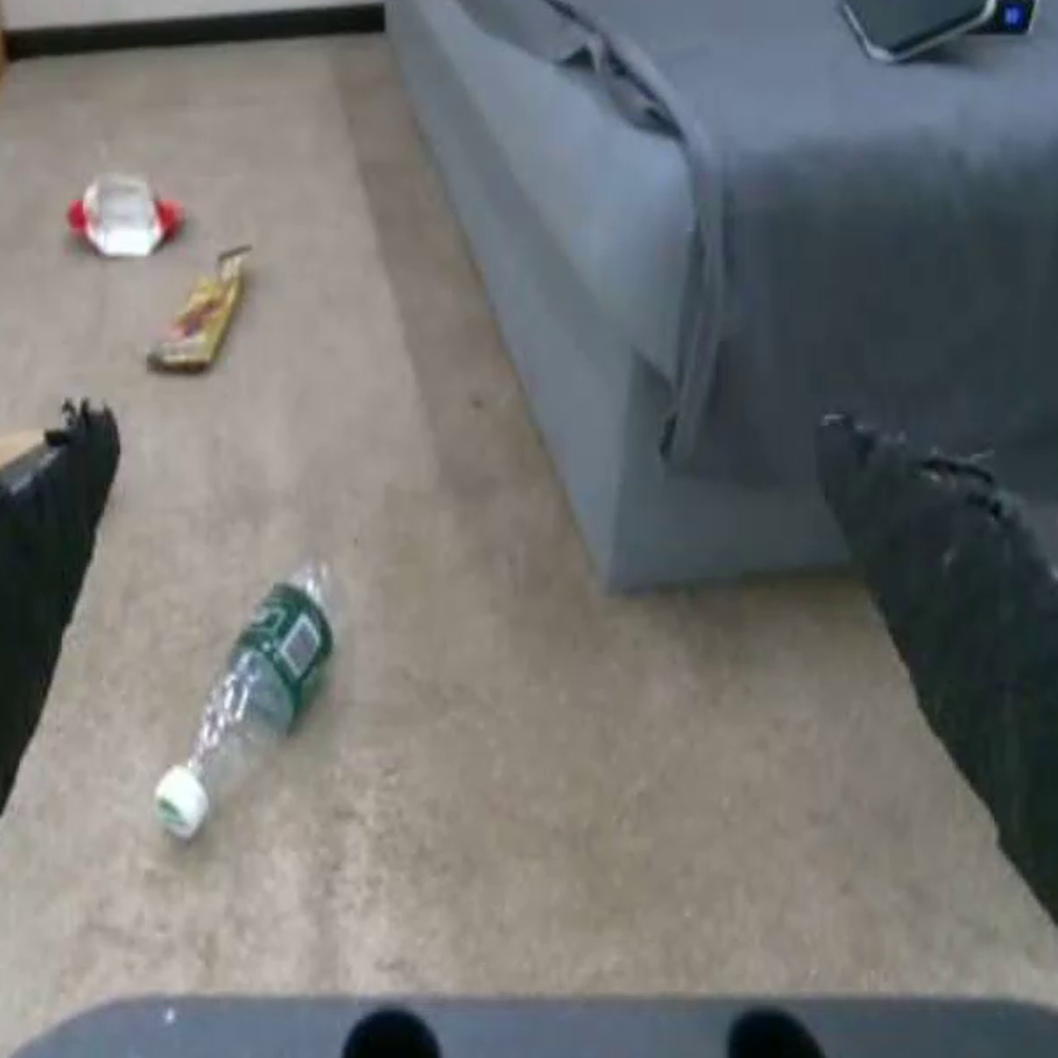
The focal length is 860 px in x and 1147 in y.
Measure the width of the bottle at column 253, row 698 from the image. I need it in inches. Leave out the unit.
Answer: 2.5
